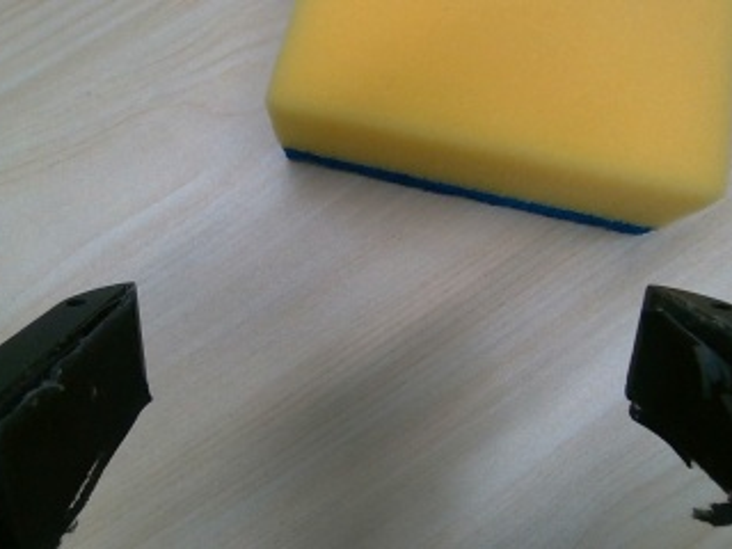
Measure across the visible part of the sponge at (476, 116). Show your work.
Real size ≈ 11.2 cm
Opposite edges: (271, 116), (730, 116)
Size in pixels = 730 - 271 = 459 px
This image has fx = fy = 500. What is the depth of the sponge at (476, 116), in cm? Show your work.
Depth = focal length × real size / size in pixels = 500 × 11.2 / 459 = 12.2 cm
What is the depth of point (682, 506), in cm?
13.4
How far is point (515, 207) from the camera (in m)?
0.147
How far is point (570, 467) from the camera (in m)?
0.137
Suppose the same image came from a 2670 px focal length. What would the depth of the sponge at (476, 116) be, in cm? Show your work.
Depth = focal length × real size / size in pixels = 2670 × 11.2 / 459 = 65.2 cm
